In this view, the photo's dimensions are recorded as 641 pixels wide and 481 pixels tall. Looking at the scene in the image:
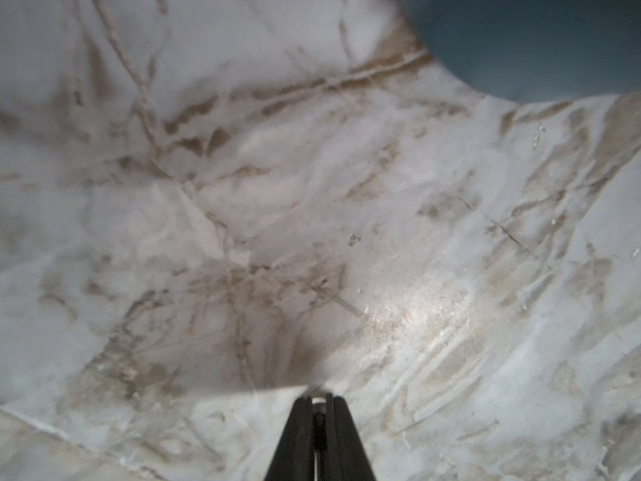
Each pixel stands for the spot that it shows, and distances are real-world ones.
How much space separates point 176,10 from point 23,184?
6.1 cm

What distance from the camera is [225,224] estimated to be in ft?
0.286

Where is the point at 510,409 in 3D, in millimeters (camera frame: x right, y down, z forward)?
(76, 64, 114)

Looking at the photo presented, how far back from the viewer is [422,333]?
4.01 inches

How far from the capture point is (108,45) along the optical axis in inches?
2.91

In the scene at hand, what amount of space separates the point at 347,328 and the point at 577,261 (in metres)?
0.084

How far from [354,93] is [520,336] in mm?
99

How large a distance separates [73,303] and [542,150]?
0.499ft

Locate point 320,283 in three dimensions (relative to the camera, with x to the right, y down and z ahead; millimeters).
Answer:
(0, 13, 94)

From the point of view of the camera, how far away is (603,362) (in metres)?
0.112

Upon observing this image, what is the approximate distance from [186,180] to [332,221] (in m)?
0.044

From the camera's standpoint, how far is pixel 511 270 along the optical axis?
0.324 ft

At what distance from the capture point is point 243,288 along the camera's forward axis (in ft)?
0.303

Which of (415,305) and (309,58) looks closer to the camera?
(309,58)

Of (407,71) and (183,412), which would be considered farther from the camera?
(183,412)

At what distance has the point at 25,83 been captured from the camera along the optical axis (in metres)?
0.074

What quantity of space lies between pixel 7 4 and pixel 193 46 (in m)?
0.043

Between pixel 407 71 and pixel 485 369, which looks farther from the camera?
pixel 485 369

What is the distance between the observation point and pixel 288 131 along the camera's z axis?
82mm

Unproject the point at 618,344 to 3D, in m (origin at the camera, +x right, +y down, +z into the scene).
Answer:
(0.116, 0.038, 0.110)

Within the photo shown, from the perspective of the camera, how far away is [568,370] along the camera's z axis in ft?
0.366
